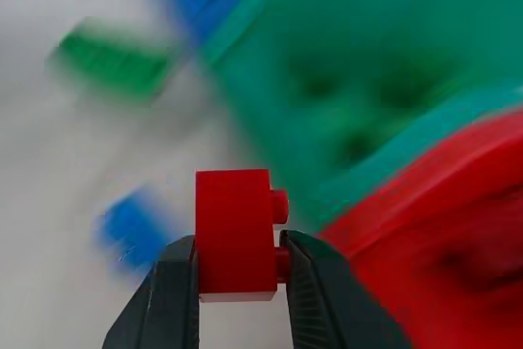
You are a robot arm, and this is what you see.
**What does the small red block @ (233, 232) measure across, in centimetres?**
1.9 cm

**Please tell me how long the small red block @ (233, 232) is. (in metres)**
0.034 m

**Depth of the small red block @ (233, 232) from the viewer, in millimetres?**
93 mm

